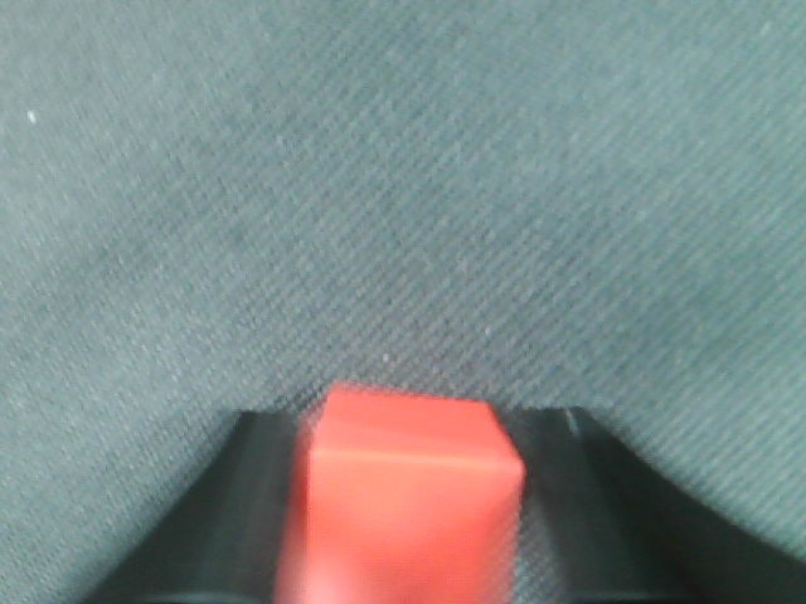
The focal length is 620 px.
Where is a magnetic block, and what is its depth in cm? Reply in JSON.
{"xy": [409, 478], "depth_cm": 9.3}
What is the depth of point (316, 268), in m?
0.13
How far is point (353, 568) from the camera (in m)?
0.10
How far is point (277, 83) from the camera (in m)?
0.13
